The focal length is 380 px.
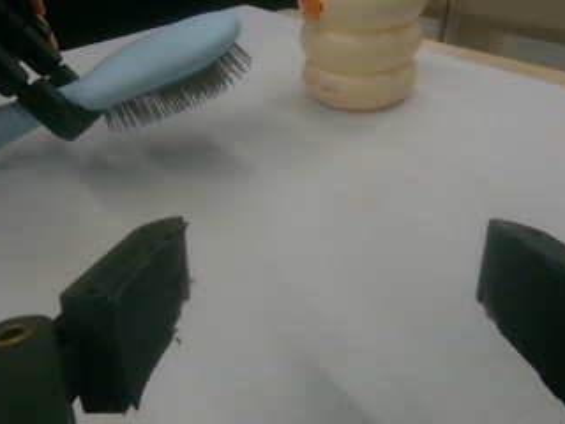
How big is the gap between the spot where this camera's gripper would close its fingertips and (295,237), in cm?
10.9

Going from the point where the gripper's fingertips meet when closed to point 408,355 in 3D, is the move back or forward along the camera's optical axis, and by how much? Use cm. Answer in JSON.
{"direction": "forward", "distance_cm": 5.0}

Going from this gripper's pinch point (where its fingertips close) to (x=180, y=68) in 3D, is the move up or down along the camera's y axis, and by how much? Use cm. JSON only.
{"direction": "up", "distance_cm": 9.6}

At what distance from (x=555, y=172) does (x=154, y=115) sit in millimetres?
279

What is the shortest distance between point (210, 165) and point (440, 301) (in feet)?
0.587

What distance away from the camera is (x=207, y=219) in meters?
0.236

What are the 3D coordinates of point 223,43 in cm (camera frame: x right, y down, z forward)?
(-3.6, -10.2, 23.4)

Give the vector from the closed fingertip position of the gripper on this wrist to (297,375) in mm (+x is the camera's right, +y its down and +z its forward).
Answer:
(-7, 60, 47)

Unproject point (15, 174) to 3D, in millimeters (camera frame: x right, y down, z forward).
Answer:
(-196, -28, 286)

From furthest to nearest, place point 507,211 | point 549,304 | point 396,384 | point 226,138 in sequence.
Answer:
point 226,138, point 507,211, point 396,384, point 549,304

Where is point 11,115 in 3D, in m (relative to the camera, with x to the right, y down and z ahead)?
(-0.186, -0.066, 0.268)

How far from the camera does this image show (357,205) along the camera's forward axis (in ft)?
0.778

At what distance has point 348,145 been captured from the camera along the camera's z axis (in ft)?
0.951

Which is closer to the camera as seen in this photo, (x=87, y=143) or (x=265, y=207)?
(x=265, y=207)

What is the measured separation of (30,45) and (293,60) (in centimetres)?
25.1

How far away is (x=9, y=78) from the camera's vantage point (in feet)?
0.777

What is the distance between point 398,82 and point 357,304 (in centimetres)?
20.9

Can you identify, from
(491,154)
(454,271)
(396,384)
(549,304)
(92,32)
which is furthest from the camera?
(92,32)

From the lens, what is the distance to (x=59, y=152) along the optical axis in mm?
306

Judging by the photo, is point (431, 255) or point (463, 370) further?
point (431, 255)

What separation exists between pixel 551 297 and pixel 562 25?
5.862 ft

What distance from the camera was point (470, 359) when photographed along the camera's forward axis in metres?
0.158

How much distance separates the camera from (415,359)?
0.160m

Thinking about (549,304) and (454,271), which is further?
(454,271)

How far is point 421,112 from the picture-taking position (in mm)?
322

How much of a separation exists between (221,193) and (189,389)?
0.129 metres

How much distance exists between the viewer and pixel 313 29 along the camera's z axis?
0.304 meters
